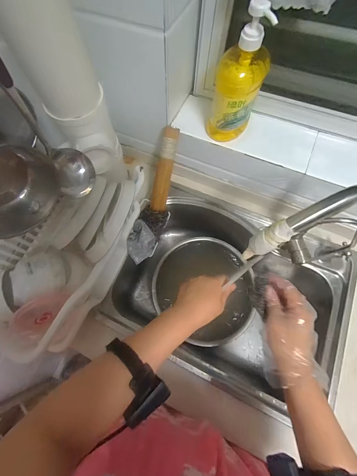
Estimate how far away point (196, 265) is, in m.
0.710
